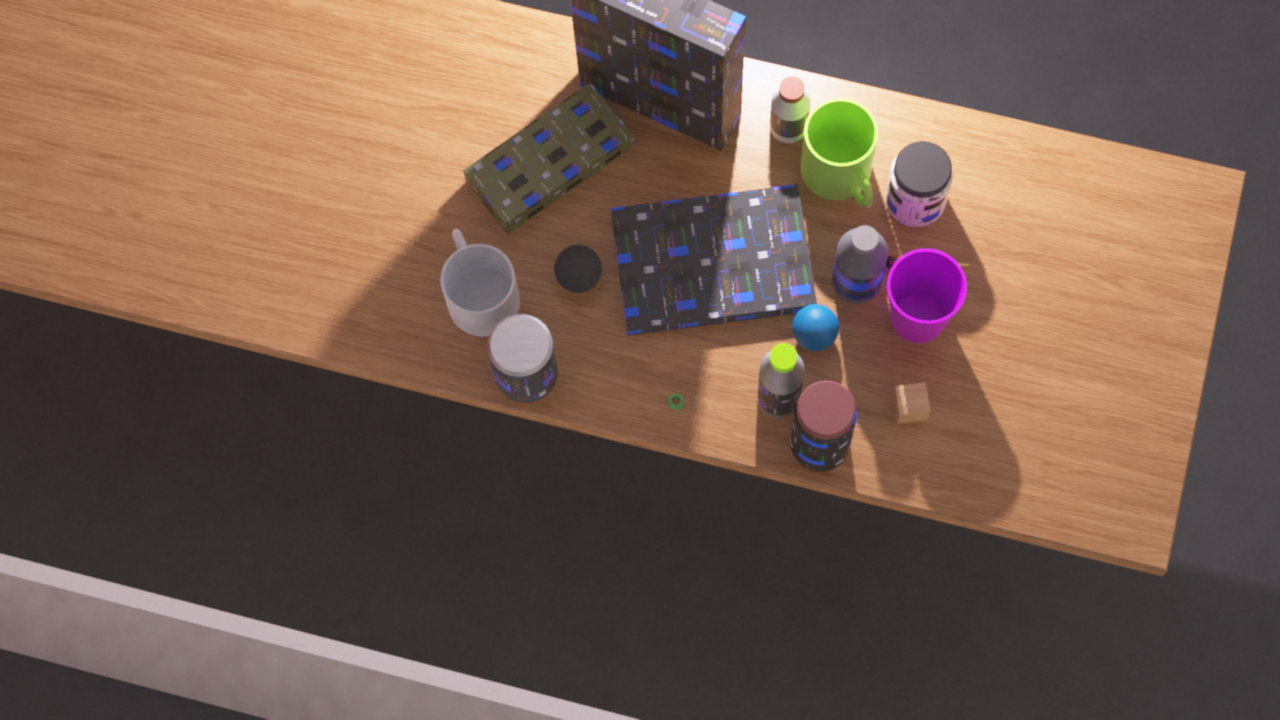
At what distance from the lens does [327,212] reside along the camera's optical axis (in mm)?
2760

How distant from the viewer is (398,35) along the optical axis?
2830 mm

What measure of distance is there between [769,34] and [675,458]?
0.69 metres

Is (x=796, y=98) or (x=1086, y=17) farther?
(x=1086, y=17)

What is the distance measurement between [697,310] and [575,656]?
738mm

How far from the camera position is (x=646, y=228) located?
271.9cm

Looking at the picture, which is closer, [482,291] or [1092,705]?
[482,291]

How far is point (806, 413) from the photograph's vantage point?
2518mm

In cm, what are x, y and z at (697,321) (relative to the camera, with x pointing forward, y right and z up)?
(268.6, 6.7, 4.5)

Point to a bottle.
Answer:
[859,265]

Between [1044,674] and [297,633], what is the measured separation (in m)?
1.19

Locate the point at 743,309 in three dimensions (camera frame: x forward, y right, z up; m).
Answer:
(2.685, 0.121, 0.059)

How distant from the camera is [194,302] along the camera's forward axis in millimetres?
2729

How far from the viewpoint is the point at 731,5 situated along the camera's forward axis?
3.53m

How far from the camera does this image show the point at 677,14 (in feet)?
8.33

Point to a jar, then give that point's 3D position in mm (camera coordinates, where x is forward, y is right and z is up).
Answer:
[919, 184], at (2642, 321, 202)

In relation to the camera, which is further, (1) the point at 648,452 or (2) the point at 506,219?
(1) the point at 648,452

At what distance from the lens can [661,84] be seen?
2.67 m

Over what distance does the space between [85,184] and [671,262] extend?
2.357 ft
